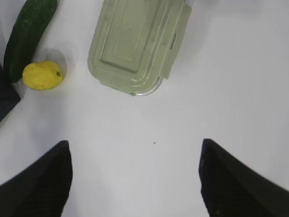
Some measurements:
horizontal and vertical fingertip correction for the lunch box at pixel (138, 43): Right: 0.8 cm, up: 2.7 cm
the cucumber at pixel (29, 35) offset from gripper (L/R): Left: 16.1 cm
